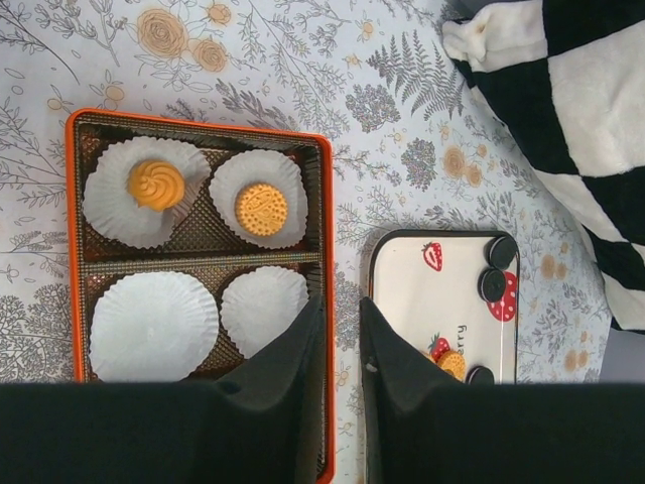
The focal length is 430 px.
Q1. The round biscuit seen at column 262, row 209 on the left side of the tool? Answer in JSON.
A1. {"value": true}

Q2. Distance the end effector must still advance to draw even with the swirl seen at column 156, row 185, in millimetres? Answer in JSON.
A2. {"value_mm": 168}

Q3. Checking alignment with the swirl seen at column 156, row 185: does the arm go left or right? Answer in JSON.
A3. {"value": "left"}

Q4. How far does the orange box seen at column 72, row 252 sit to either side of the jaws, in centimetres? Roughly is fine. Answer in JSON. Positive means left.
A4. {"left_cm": 18}

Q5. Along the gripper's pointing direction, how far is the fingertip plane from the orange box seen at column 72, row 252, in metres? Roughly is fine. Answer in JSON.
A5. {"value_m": 0.09}

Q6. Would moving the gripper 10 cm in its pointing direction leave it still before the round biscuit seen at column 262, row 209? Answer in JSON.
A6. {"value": true}

